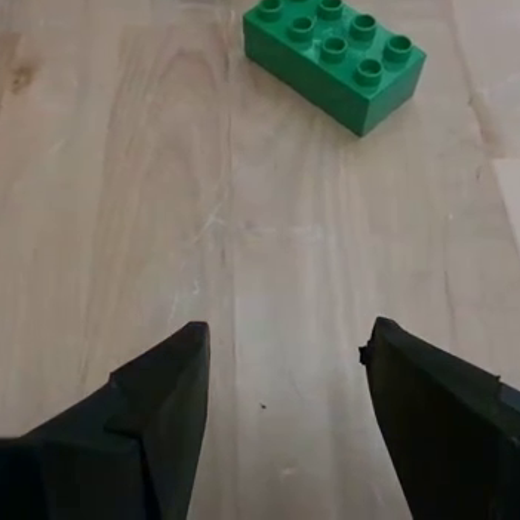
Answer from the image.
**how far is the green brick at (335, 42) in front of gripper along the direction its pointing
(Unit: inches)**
3.6

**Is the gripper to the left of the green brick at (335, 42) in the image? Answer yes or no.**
Yes.

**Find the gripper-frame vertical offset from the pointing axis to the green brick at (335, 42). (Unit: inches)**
2.6 up

